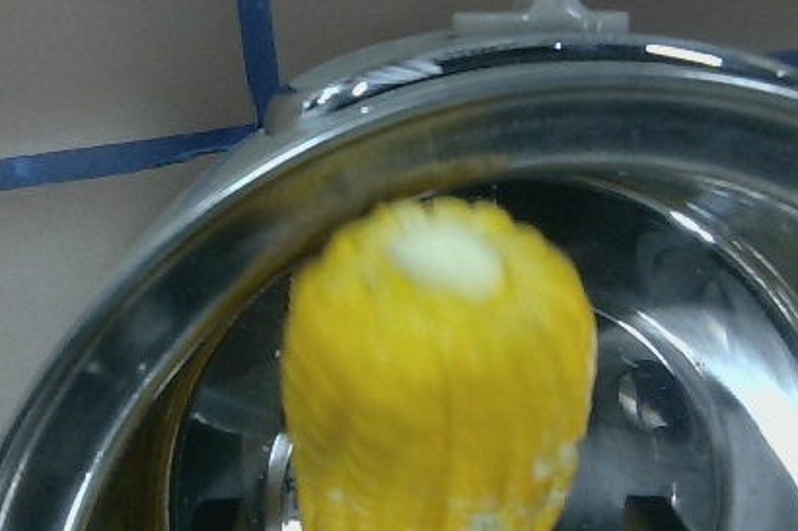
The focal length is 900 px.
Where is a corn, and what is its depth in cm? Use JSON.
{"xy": [438, 354], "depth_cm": 16.0}
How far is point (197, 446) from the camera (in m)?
0.220
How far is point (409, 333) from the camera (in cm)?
16.0
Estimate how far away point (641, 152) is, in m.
0.161
